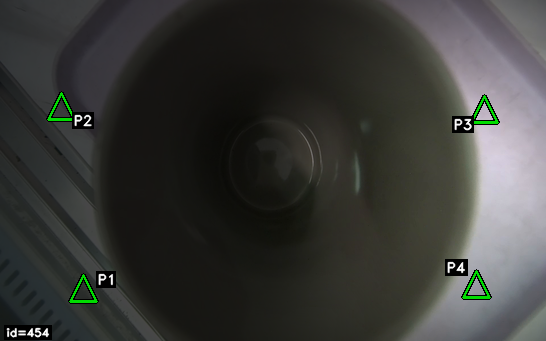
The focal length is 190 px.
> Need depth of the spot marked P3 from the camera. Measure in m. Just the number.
0.150
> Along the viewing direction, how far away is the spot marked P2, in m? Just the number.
0.158
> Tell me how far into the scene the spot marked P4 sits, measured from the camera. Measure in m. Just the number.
0.154
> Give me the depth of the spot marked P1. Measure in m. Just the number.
0.161
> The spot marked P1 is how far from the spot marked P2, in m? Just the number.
0.143
